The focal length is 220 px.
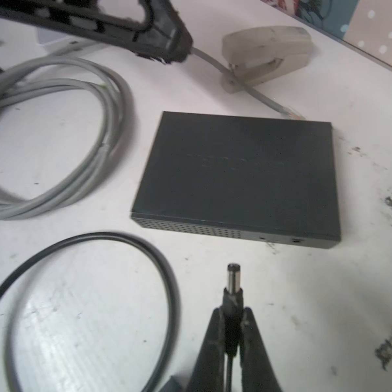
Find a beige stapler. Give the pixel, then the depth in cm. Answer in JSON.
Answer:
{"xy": [266, 51], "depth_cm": 21.7}

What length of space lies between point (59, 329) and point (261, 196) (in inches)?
6.95

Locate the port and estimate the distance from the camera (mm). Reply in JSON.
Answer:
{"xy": [295, 241], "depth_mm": 159}

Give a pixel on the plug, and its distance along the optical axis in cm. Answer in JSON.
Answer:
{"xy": [234, 281], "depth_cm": 8.7}

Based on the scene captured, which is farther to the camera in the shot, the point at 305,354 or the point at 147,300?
the point at 147,300

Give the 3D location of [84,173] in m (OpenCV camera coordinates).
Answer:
(-0.099, -0.020, 0.224)

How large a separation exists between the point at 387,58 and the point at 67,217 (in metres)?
0.409

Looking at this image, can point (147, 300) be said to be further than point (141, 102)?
No

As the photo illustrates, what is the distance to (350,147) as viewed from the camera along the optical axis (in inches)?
7.59

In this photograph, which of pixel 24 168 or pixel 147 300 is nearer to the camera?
pixel 147 300

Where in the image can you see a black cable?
[110,234]

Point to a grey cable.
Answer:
(32,136)

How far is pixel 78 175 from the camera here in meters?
0.222

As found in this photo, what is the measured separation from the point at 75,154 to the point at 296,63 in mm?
262

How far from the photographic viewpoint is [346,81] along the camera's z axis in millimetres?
225

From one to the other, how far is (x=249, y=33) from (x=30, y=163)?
0.255m

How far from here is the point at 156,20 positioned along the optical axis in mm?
94

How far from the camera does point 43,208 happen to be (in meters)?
0.220

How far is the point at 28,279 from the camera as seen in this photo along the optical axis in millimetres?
205

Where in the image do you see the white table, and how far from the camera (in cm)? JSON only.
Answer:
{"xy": [361, 288], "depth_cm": 14.7}

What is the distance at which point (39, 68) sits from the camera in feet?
1.039

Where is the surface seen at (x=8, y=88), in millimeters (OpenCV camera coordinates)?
(-217, -120, 301)

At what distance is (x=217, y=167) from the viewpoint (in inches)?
7.24
